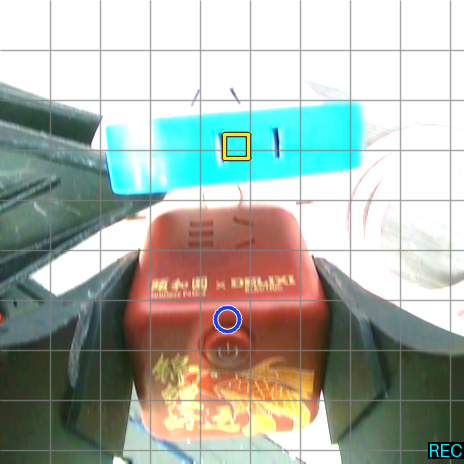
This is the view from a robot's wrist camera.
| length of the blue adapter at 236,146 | 2.8 inches |
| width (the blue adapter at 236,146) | 0.8 inches |
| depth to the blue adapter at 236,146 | 4.3 inches |
